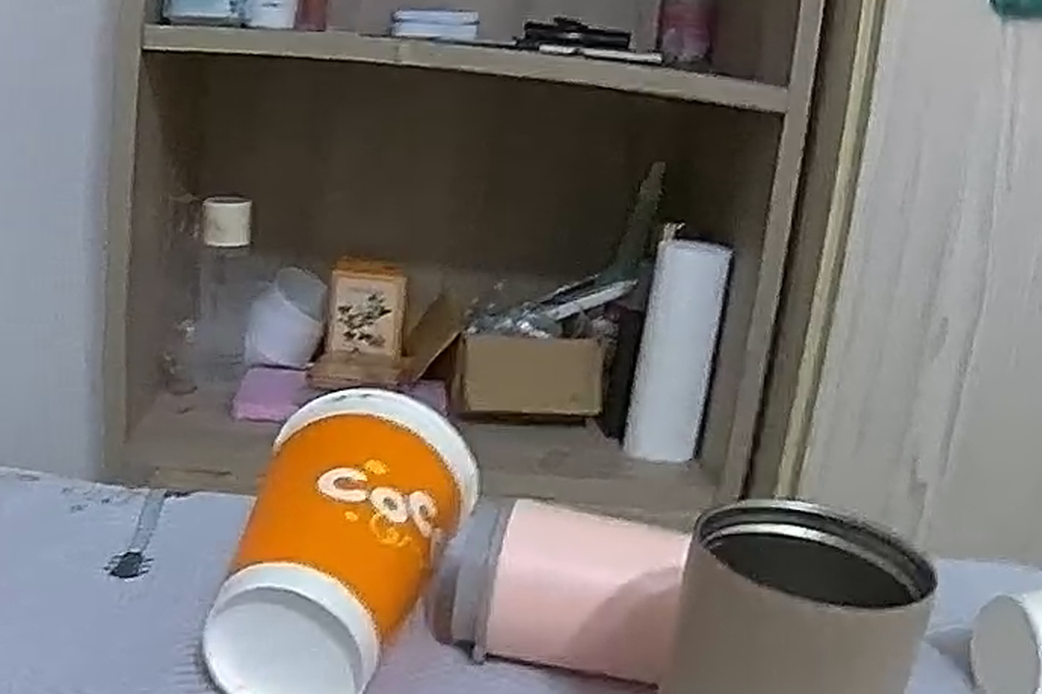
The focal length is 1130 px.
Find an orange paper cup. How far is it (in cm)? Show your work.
Pixel: (342, 557)
Edges: (249, 511), (419, 603)
Size in pixels = sqrt((419 - 249)^2 + (603 - 511)^2) = 193 px
True size: about 7.3 cm
Distance from the camera = focal length * true size / size in pixels = 1130 * 7.3 / 193 = 42.7 cm
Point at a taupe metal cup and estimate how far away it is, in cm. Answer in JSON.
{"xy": [778, 684], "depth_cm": 31.6}
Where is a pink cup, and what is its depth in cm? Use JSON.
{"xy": [576, 587], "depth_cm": 43.6}
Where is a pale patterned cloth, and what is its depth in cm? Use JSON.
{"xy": [15, 672], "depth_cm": 39.9}
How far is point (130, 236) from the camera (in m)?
0.79
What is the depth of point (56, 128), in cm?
108.1
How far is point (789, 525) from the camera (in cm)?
36.8
